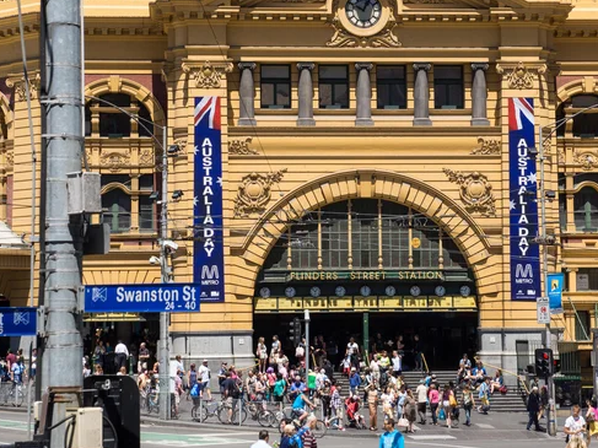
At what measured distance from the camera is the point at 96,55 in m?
61.6

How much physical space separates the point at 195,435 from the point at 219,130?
62.7 ft

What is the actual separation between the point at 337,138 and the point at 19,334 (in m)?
47.4

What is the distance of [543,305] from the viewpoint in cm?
4788

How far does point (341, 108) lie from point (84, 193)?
161 feet

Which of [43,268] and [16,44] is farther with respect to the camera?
[16,44]

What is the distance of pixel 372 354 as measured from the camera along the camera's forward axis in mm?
59198

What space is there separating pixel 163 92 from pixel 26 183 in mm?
7615

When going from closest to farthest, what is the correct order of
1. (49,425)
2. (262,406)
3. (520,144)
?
(49,425), (262,406), (520,144)

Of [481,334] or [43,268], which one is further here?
[481,334]

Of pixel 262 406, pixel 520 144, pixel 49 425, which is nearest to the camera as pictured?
pixel 49 425

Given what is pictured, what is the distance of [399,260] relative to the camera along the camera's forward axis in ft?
196

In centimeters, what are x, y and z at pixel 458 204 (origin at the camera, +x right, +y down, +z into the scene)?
(708, -87, 5950)

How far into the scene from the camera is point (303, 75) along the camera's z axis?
59575 millimetres

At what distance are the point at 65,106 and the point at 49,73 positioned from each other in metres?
0.35

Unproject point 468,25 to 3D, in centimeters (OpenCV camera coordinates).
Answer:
(756, -888, 5982)

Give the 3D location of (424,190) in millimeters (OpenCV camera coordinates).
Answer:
(5559, -1472, 59480)

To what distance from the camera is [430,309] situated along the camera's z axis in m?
60.0

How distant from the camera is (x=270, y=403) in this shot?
161 ft

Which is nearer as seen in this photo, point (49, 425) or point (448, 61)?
point (49, 425)

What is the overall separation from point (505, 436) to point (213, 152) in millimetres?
19119

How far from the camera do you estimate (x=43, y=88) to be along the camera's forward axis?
38.7ft

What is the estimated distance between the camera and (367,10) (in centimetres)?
5973
